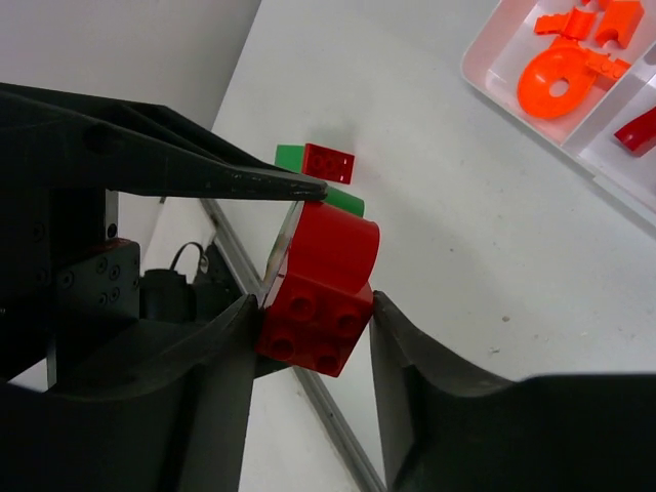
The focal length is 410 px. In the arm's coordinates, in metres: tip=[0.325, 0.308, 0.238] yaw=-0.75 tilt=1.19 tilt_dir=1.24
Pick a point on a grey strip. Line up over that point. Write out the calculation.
Grey strip: at (356, 460)
Where the gripper would land: (529, 300)
Error right in the picture ~ -0.192 m
Error up in the picture ~ -0.162 m
Picture right, in the arm's axes = (cos(yaw), sin(yaw)) = (cos(-0.75), sin(-0.75)) = (0.732, -0.682)
Picture up, in the arm's axes = (-sin(yaw), cos(yaw)) = (0.682, 0.732)
Move = error right * picture right + error up * picture up = -0.192 * (0.732, -0.682) + (-0.162) * (0.682, 0.732) = (-0.251, 0.012) m
Goal = tip + move = (0.325, 0.308) + (-0.251, 0.012) = (0.074, 0.320) m
Distance to move = sqrt((-0.251)**2 + 0.012**2) = 0.251 m
Lined up before moving (within 0.02 m)? 0.251 >= 0.02, so no
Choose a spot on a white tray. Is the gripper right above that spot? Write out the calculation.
White tray: at (495, 60)
Where the gripper would land: (529, 300)
Error right in the picture ~ -0.005 m
Error up in the picture ~ 0.187 m
Picture right, in the arm's axes = (cos(yaw), sin(yaw)) = (cos(-0.75), sin(-0.75)) = (0.732, -0.682)
Picture up, in the arm's axes = (-sin(yaw), cos(yaw)) = (0.682, 0.732)
Move = error right * picture right + error up * picture up = -0.005 * (0.732, -0.682) + 0.187 * (0.682, 0.732) = (0.124, 0.140) m
Goal = tip + move = (0.325, 0.308) + (0.124, 0.140) = (0.449, 0.448) m
Distance to move = sqrt(0.124**2 + 0.140**2) = 0.187 m
Lined up (within 0.02 m)? 0.187 >= 0.02, so no
